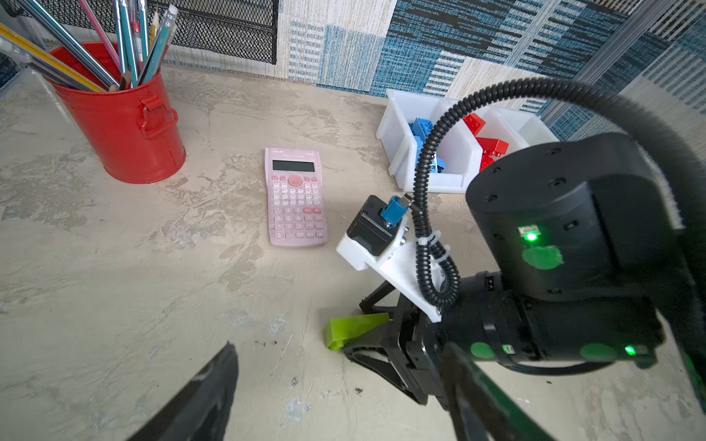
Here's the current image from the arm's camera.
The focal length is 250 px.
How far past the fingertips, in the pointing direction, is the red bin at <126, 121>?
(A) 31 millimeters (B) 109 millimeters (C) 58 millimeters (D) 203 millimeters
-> D
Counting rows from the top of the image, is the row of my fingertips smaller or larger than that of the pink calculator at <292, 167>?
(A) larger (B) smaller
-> A
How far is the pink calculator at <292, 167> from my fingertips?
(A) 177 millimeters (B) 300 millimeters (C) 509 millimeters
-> B
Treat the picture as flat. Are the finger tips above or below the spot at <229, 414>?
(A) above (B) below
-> A
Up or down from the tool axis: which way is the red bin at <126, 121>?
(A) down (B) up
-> B
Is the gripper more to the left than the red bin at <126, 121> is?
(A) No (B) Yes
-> A
